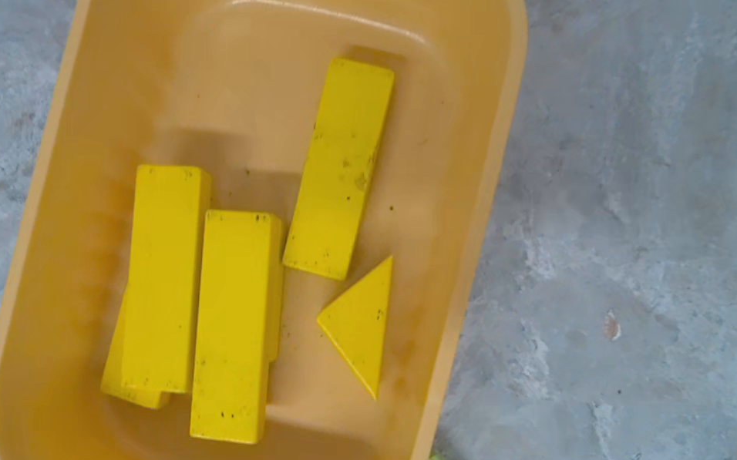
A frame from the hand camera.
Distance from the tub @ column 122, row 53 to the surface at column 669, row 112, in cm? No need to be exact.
24 cm
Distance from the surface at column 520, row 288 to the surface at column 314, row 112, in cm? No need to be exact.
12 cm
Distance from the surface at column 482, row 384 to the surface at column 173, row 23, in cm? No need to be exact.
21 cm
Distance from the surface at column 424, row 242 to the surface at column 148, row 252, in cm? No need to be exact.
12 cm
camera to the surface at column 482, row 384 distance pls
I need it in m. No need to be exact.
0.24 m
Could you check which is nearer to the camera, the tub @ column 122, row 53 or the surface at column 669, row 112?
The tub @ column 122, row 53
